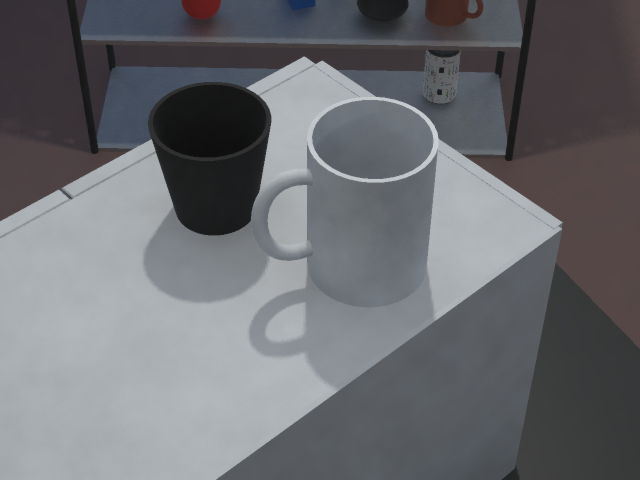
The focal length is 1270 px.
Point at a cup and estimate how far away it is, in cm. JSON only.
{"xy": [211, 133], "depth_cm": 84.5}
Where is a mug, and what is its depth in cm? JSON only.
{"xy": [361, 215], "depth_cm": 73.3}
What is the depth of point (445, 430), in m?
0.888
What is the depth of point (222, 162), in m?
0.774
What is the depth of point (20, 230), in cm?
83.5
